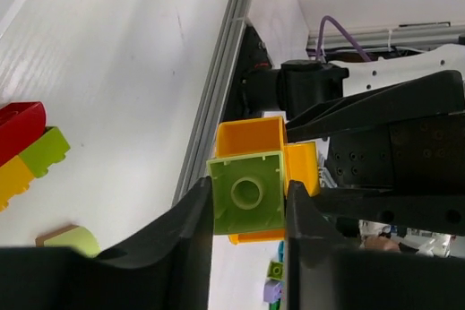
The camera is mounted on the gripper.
Moving the light green lego located at (249, 180) horizontally to reach the green brick located at (47, 150): right or left? -> left
Is the green brick located at (47, 150) wider than 40 millimetres across? -> No
Seen from the camera, does the light green lego located at (249, 180) have to move closer or farther to get over to the green brick located at (47, 150)? -> farther
